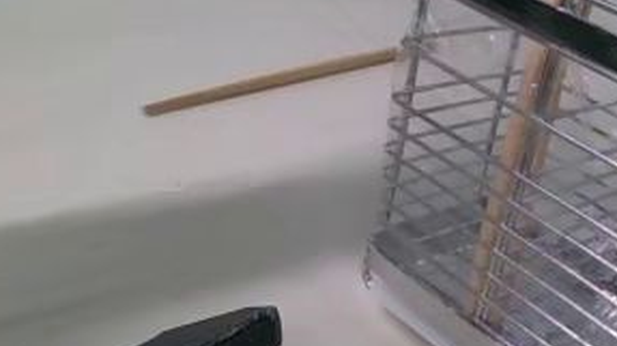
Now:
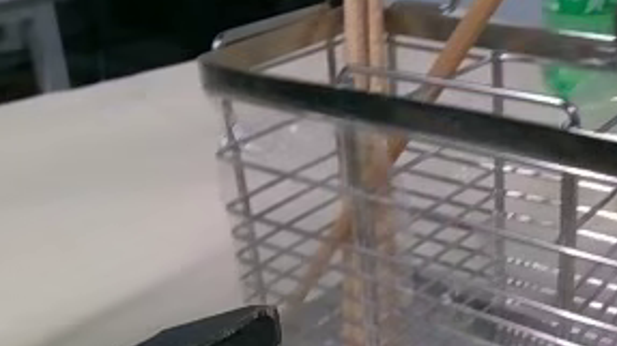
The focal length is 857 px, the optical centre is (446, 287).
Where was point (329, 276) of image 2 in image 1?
[471, 189]
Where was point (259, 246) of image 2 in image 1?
[408, 142]
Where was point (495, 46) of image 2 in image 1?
out of view
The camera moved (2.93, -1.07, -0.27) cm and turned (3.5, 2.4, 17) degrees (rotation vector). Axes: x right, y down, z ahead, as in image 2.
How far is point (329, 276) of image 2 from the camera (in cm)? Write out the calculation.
Same point in image 1: (471, 189)
Lens distortion: small
Corrected for the turn = (471, 189) rotated by (-3.5, -2.4, -17) degrees = (414, 243)
Parallax in x = 414 − 329 = 85 px
Pixels from centre = 414 − 446 = -32 px
Depth = (focal length × move right − pixels from centre × move ahead) / parallax = (857 × 2.93 − (-32) × (-0.27)) / 85 = (2511.01 − 8.64) / 85 = 2502.37 / 85 = 29.4 cm
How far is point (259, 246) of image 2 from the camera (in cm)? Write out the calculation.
Same point in image 1: (408, 142)
Lens distortion: small
Corrected for the turn = (408, 142) rotated by (-3.5, -2.4, -17) degrees = (340, 217)
Parallax in x = 340 − 259 = 81 px
Pixels from centre = 340 − 446 = -106 px
Depth = (focal length × move right − pixels from centre × move ahead) / parallax = (857 × 2.93 − (-106) × (-0.27)) / 81 = (2511.01 − 28.62) / 81 = 2482.39 / 81 = 30.6 cm
